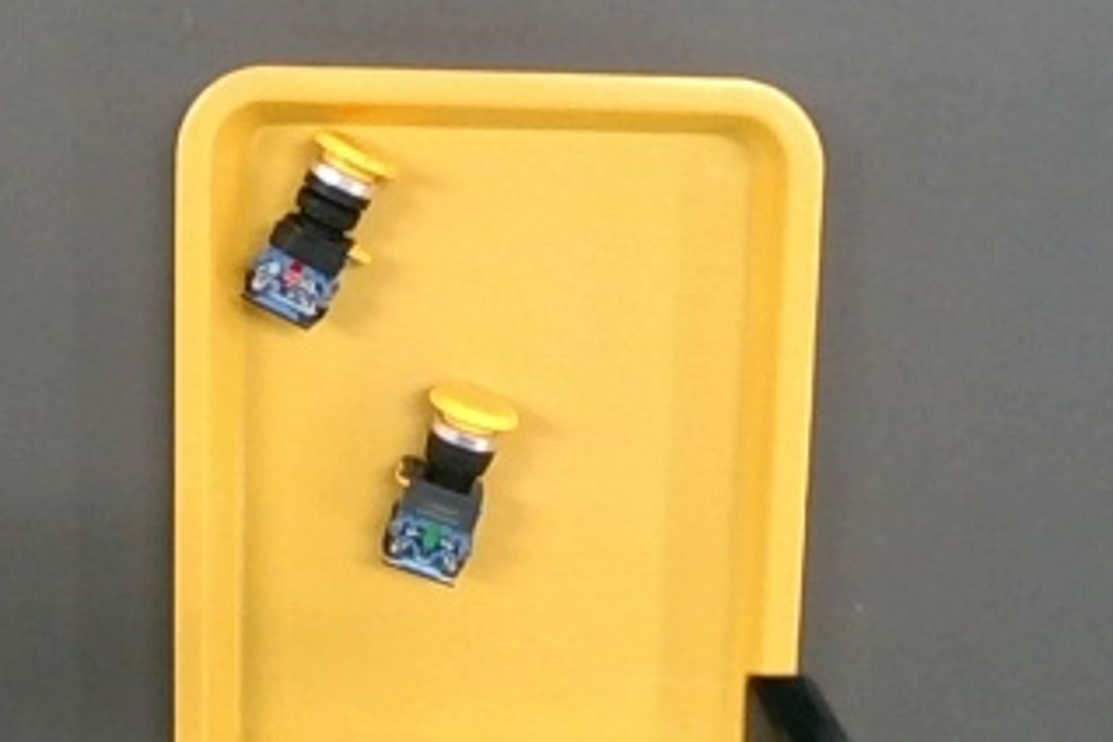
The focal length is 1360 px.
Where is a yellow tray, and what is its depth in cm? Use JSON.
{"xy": [596, 243], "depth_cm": 58.3}
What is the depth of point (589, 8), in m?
0.573
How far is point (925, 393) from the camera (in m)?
0.584
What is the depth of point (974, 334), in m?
0.581
